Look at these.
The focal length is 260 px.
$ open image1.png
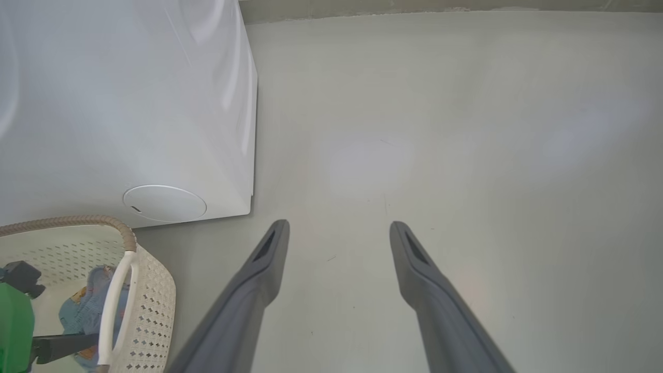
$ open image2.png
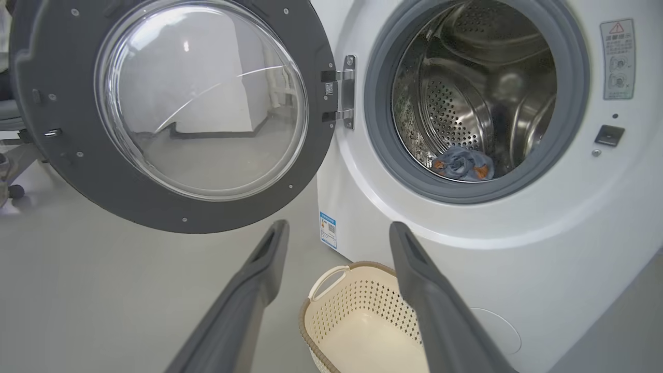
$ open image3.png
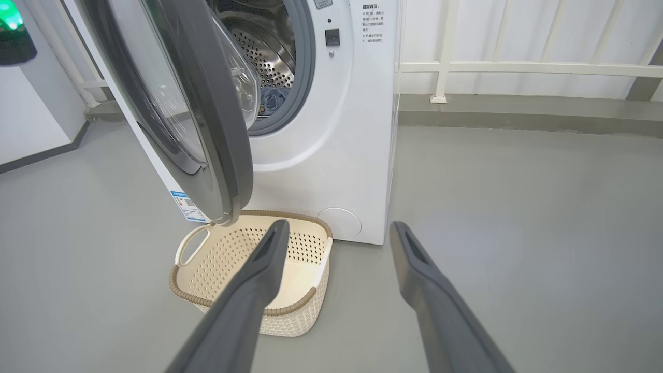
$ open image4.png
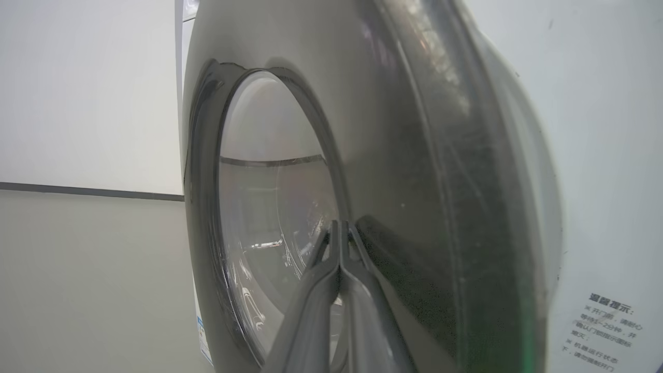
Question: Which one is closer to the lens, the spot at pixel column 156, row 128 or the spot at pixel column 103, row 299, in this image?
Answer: spot at pixel column 103, row 299

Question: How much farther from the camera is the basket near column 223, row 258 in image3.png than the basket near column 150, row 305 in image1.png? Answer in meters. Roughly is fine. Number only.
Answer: 0.28

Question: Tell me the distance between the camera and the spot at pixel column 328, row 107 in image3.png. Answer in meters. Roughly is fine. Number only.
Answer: 0.43

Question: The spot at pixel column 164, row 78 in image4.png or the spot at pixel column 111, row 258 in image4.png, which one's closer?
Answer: spot at pixel column 111, row 258 in image4.png

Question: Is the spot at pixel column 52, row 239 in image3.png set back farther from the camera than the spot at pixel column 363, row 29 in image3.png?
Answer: yes

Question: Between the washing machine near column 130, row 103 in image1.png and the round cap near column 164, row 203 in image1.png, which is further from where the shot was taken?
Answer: round cap

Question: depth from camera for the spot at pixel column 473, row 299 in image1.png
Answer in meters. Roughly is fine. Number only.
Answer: 0.33

